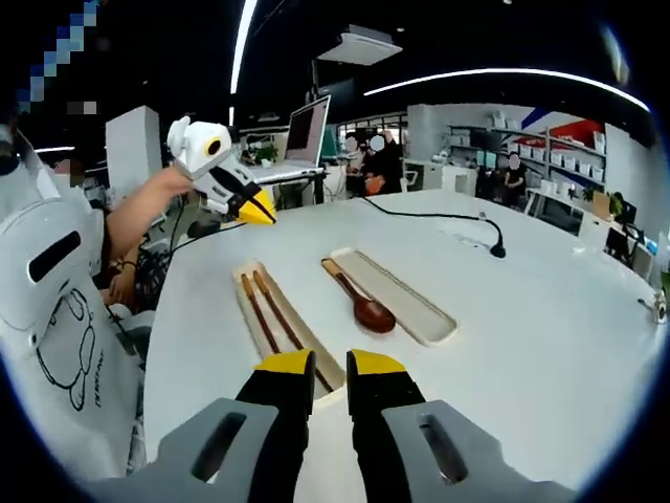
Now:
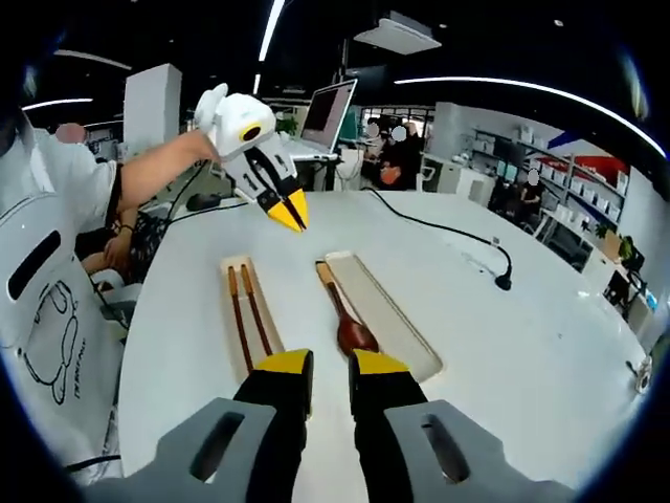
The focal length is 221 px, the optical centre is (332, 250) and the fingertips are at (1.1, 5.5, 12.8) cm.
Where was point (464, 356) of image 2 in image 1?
[475, 316]
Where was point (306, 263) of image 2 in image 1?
[312, 262]
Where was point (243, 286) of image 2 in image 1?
[258, 289]
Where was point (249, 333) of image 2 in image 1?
[272, 326]
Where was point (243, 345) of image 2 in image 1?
[268, 337]
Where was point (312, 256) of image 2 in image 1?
[317, 256]
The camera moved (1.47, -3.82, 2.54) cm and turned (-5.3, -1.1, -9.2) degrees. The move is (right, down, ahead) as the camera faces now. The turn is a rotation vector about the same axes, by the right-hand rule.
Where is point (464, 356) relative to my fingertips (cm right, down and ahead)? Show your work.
Same point in image 1: (475, 316)
Lens distortion: too large to triangulate
Depth by eye ≈ 20.4 cm
Right of the camera ≈ 15.5 cm
Down from the camera ≈ 12.4 cm
From the fingertips = (right, down, depth) - fingertips = (15.5, 12.4, 20.4) - (1.1, 5.5, 12.8) = (14.4, 6.9, 7.6) cm
Is that point where the fingertips would close? no
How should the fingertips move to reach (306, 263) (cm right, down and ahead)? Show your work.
Same point in image 1: (312, 262)
Lens distortion: small
Without the rotation = (312, 262) rotated by (5.3, 1.1, 9.2) degrees = (316, 239)
Shift in y = 239 - 263 = -24 px
Pixels from centre = 239 - 250 = -11 px
Depth = (focal length × move down - pixels from centre × move ahead) / shift = (221 × (-3.82) - (-11) × 2.54) / (-24) = (-844.22 - (-27.94)) / (-24) = -816.28 / (-24) = 34.0 cm
Right of the camera = (x - centre x) × depth / focal length = (306 - 332) × 34.0 / 221 = -4.0 cm
Down from the camera = (y - centre y) × depth / focal length = (263 - 250) × 34.0 / 221 = 2.0 cm
From the fingertips = (right, down, depth) - fingertips = (-4.0, 2.0, 34.0) - (1.1, 5.5, 12.8) = (-5.1, -3.5, 21.2) cm
Is that point where the fingertips would close? no
